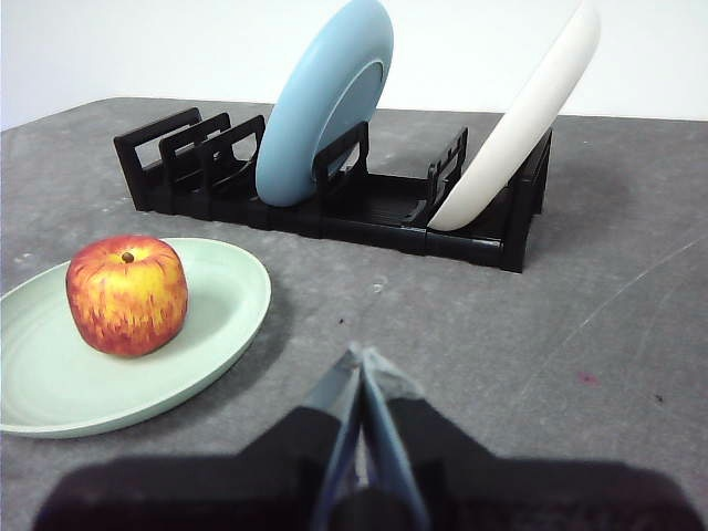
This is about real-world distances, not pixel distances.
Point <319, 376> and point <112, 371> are 13.4 centimeters apart.
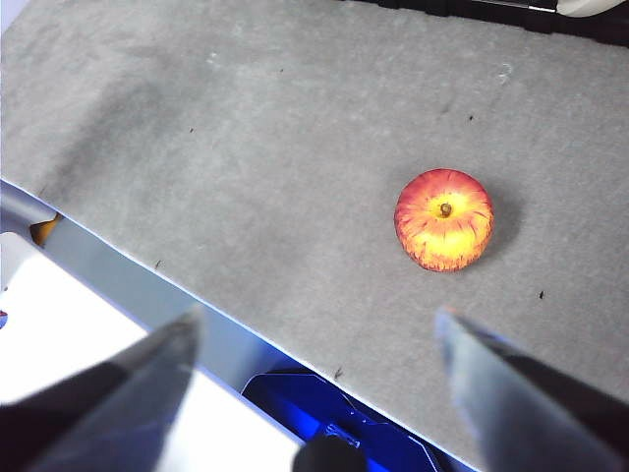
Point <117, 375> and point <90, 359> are 39.7 centimeters apart.
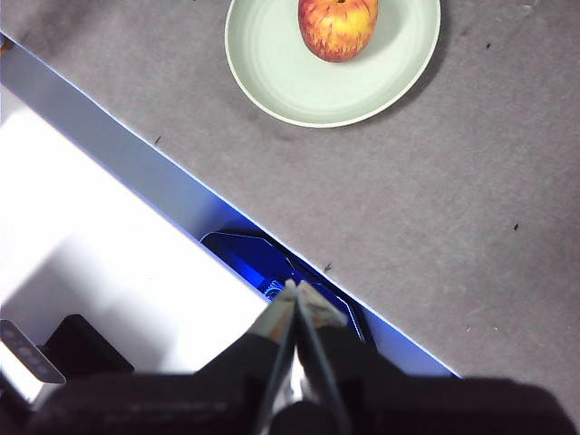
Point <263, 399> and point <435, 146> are 33.7 centimeters apart.
